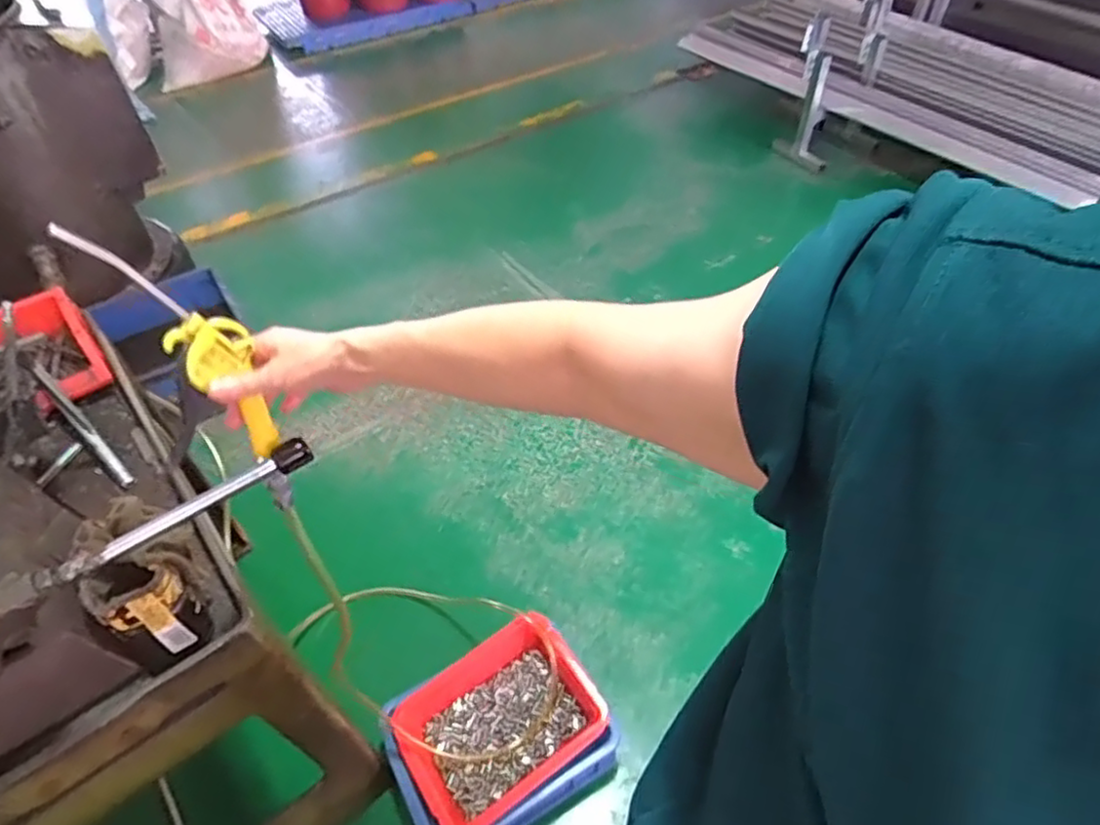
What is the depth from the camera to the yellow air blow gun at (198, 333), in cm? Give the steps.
Opposite edges: (49, 223), (270, 457)
Physical span parallel to the image plane ~ 24.2 cm
Span in the image = sqrt((270 - 49)**2 + (457 - 223)**2) = 322 px
Focal length ~ 660 px
Depth = focal length * physical span / span in the image = 660 * 24.2 / 322 = 49.6 cm
